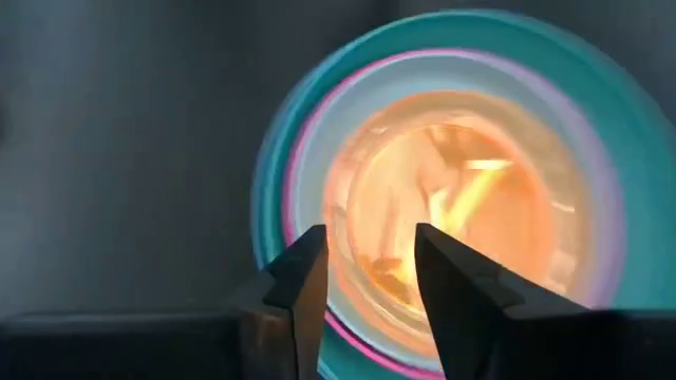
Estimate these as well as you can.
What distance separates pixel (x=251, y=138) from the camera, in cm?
23.1
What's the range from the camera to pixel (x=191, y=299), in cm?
21.3
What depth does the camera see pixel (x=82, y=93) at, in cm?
22.8
